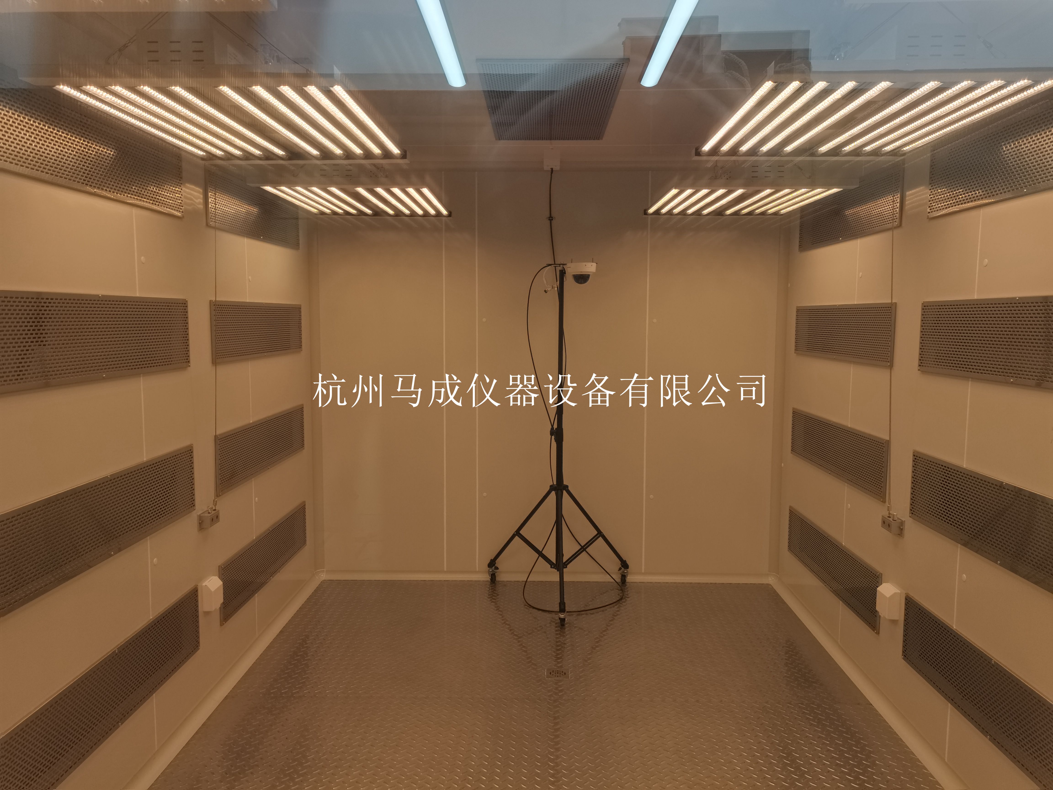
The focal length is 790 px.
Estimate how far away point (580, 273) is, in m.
4.144
